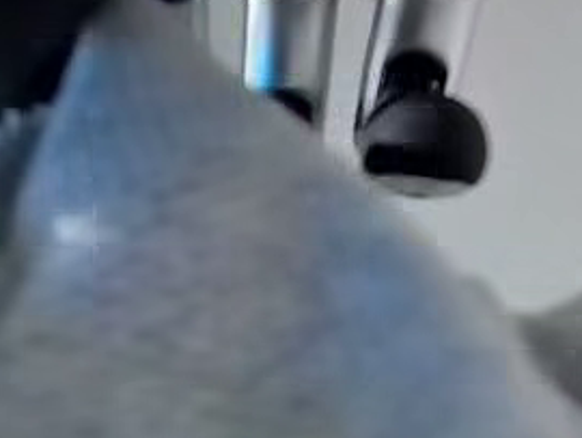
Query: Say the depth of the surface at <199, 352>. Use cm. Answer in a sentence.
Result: The z-distance from the camera to the surface at <199, 352> is 6.9 centimeters.
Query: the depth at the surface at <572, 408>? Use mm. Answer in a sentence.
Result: The distance between the lens and the surface at <572, 408> is 80 millimeters.
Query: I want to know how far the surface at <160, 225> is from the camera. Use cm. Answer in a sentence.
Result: The surface at <160, 225> is at a depth of 7.5 centimeters.
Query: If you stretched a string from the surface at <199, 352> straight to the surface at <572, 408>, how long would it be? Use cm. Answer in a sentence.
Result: The surface at <199, 352> and the surface at <572, 408> are 4.3 centimeters apart.
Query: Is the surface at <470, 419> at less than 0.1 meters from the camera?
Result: Yes
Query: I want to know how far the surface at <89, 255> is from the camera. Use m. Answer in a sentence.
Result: Along the camera's viewing axis, the surface at <89, 255> is 0.072 meters out.
